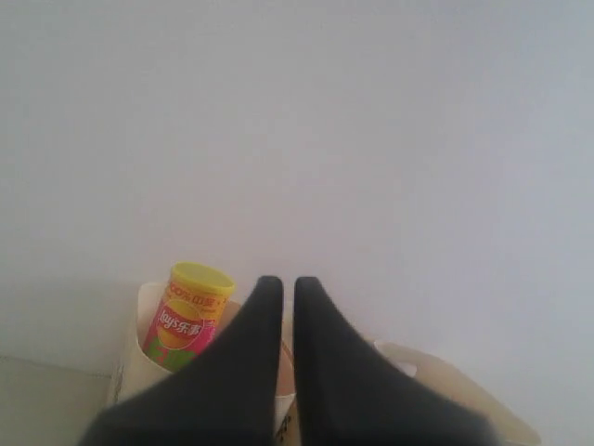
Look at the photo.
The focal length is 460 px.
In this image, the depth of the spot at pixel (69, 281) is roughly 55.5 cm.
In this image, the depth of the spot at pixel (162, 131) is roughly 54.3 cm.
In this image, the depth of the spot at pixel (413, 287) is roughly 73.1 cm.
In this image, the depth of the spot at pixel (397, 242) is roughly 69.7 cm.
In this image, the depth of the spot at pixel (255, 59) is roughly 54.8 cm.
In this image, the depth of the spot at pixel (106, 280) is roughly 56.9 cm.
